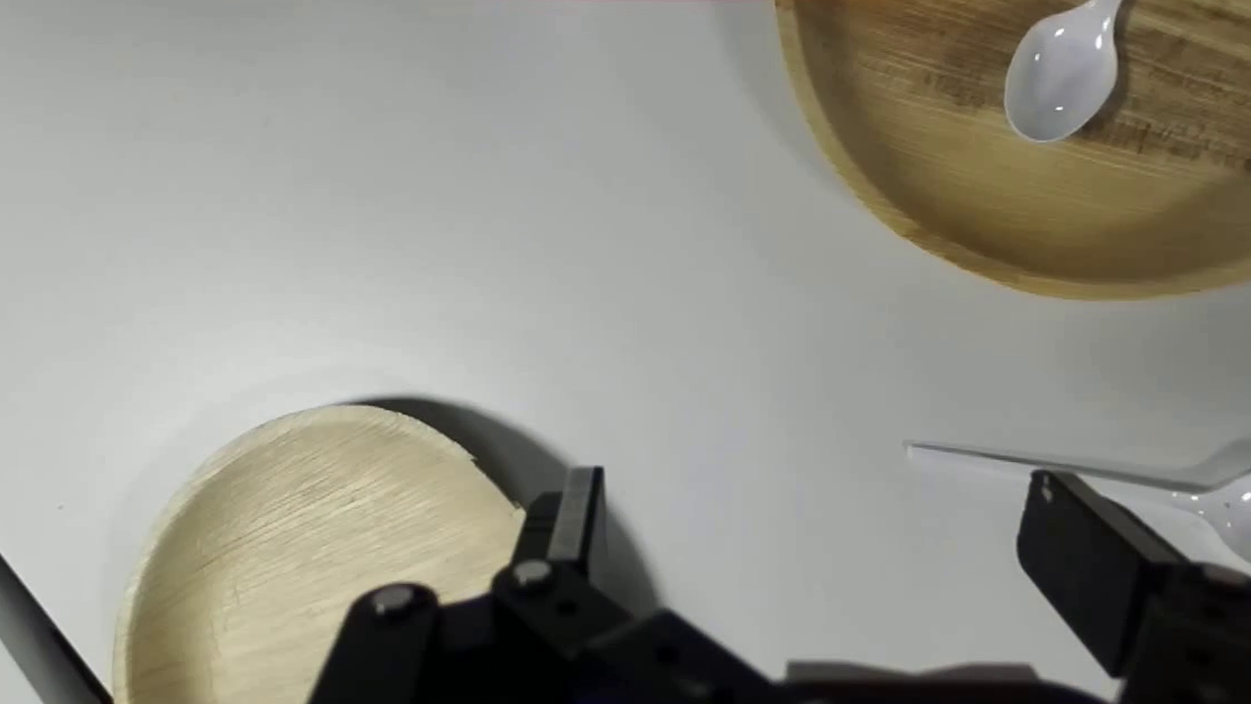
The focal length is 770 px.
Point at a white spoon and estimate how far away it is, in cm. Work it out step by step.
Location: (1060, 77)
Endpoints: (1010, 65), (1117, 72)
Span in pixels = √((1117 - 1010)² + (72 - 65)²) = 107 px
Real span ≈ 3.8 cm
Depth = focal length · real span / span in pixels = 770 · 3.8 / 107 = 27.3 cm
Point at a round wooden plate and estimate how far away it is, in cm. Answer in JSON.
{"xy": [343, 503], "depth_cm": 36.5}
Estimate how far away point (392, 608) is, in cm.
10.4
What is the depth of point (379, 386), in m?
0.360
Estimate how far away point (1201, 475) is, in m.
0.292
